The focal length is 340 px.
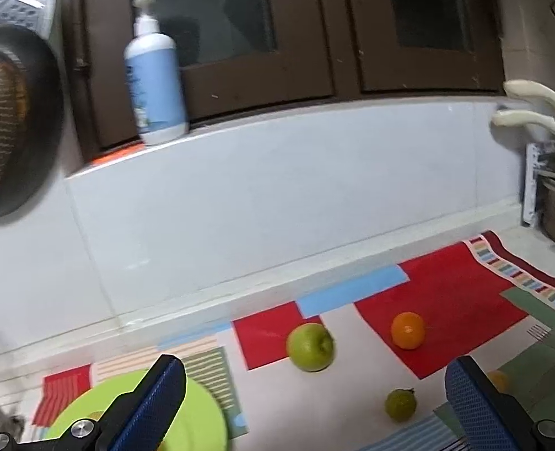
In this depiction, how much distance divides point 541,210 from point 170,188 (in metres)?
0.64

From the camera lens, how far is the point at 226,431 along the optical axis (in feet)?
0.89

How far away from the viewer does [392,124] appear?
1.425 ft

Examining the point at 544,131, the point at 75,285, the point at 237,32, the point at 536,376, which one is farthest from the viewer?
the point at 544,131

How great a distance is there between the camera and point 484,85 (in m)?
0.53

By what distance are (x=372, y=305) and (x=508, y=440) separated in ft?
1.20

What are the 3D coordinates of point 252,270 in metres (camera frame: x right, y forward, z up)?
(-0.033, 0.439, -0.058)

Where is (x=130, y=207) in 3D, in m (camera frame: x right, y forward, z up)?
(-0.173, 0.373, 0.025)

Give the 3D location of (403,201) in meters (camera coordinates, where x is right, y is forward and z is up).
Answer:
(0.183, 0.475, 0.038)

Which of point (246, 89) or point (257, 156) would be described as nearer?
point (257, 156)

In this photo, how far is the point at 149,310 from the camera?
1.351 ft

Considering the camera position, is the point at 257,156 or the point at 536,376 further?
the point at 257,156

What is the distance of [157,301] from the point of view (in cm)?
41.3

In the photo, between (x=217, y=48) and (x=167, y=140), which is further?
(x=217, y=48)

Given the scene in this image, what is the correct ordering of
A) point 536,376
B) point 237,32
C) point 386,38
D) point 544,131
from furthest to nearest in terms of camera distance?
point 544,131 > point 386,38 > point 237,32 > point 536,376

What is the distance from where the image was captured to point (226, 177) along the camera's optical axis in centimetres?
39.6

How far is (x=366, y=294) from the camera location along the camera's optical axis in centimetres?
42.5

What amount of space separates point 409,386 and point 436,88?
482 mm

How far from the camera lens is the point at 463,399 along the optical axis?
0.274 ft

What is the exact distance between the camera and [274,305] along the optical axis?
435mm

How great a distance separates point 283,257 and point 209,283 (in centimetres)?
10.3

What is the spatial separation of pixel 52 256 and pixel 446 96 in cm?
62.3

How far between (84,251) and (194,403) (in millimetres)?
224
